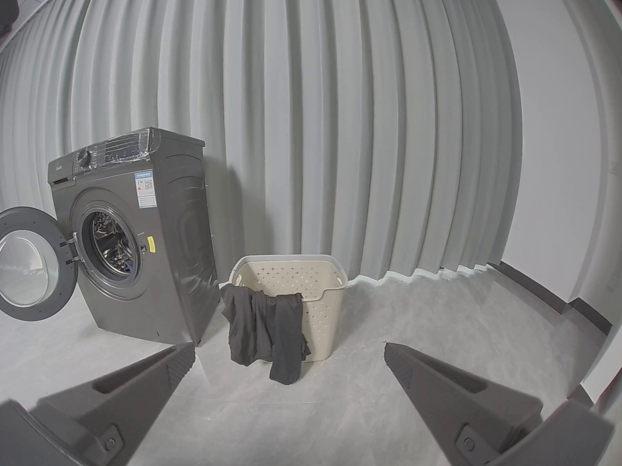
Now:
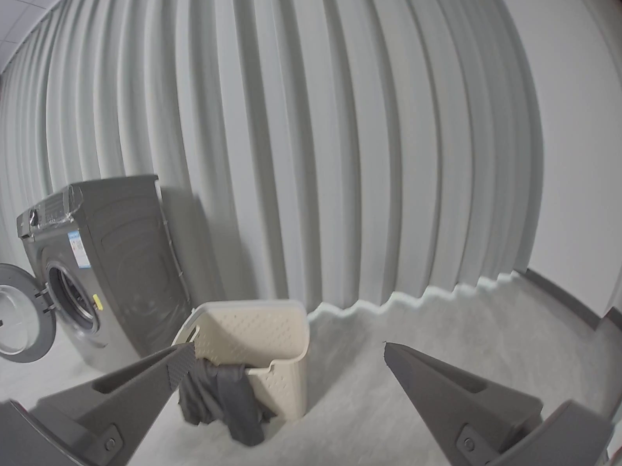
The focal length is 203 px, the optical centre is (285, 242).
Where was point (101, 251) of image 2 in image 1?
[166, 195]
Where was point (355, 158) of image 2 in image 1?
[370, 154]
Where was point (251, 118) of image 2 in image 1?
[293, 108]
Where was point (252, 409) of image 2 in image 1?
[299, 339]
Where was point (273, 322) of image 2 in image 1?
[304, 275]
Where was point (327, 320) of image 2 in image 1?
hidden
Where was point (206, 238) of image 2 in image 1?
[237, 206]
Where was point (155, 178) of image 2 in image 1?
[203, 144]
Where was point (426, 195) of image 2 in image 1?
[421, 190]
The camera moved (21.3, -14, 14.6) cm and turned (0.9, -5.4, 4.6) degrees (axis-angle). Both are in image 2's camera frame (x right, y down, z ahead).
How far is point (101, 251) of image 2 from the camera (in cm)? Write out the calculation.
In image 1: (166, 195)
Lens distortion: too large to triangulate
Estimated depth ≈ 47.5 cm
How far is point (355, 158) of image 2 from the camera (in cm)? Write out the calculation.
In image 1: (370, 154)
Lens distortion: too large to triangulate
Estimated depth ≈ 83.3 cm
